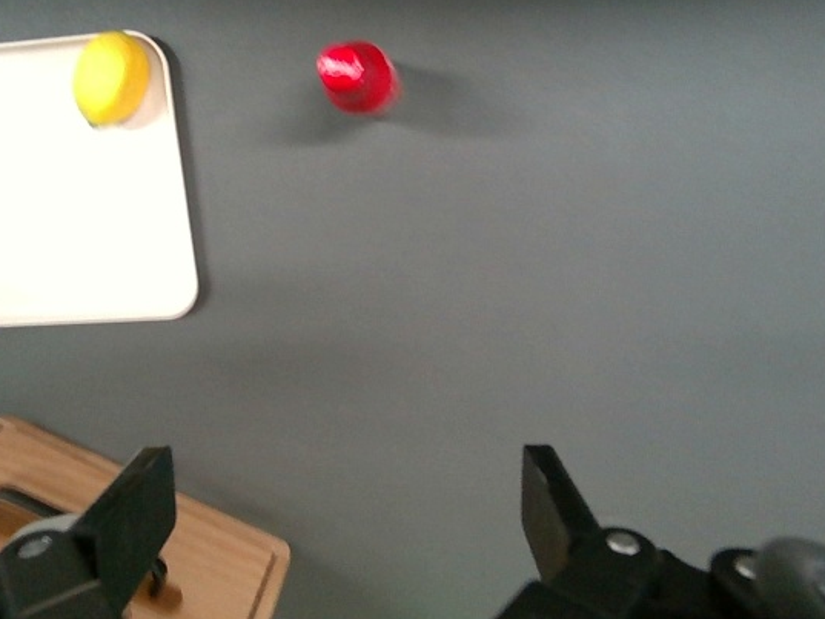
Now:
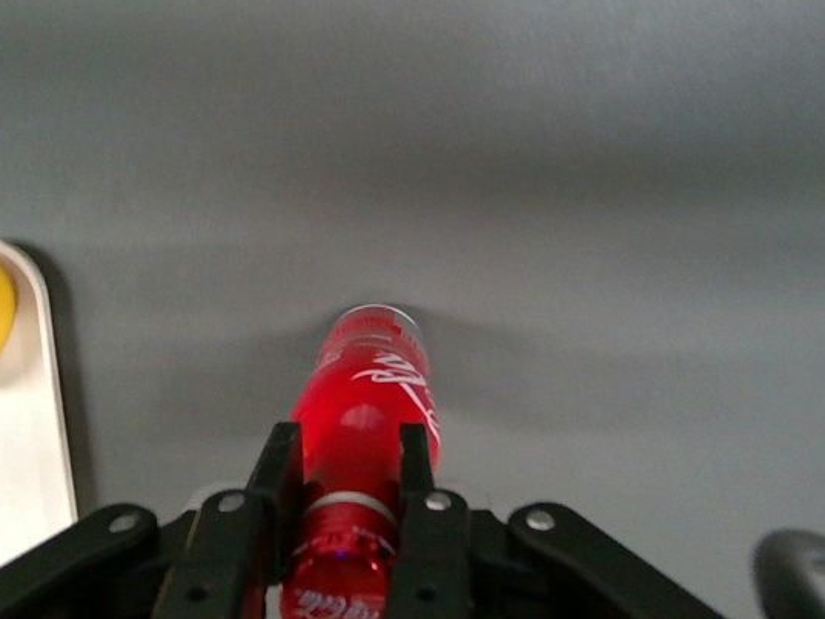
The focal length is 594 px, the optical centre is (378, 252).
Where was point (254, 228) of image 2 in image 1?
[287, 17]
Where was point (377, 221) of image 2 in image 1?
[360, 9]
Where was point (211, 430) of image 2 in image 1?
[266, 147]
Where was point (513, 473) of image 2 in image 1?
[450, 167]
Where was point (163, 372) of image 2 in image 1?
[237, 111]
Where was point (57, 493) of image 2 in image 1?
[177, 191]
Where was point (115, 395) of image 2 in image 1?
[209, 128]
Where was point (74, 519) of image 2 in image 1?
[188, 206]
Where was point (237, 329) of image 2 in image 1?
[279, 82]
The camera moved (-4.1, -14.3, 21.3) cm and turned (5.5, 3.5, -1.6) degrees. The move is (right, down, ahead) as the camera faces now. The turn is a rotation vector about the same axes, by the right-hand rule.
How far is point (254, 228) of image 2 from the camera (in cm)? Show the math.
Match in image 1: (287, 17)
Lens distortion: small
Without the rotation = (287, 17) rotated by (-5.5, -3.5, 1.6) degrees = (259, 76)
Parallax in y = 76 - 228 = -152 px
Pixels from centre = 76 - 252 = -176 px
Depth = (focal length * move down - pixels from centre * move ahead) / parallax = (594 * (-14.3) - (-176) * 21.3) / (-152) = (-8494.2 - (-3748.8)) / (-152) = -4745.4 / (-152) = 31.2 cm
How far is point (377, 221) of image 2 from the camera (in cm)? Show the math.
Match in image 1: (360, 9)
Lens distortion: small
Without the rotation = (360, 9) rotated by (-5.5, -3.5, 1.6) degrees = (331, 72)
Parallax in y = 72 - 221 = -149 px
Pixels from centre = 72 - 252 = -180 px
Depth = (focal length * move down - pixels from centre * move ahead) / parallax = (594 * (-14.3) - (-180) * 21.3) / (-149) = (-8494.2 - (-3834)) / (-149) = -4660.2 / (-149) = 31.3 cm
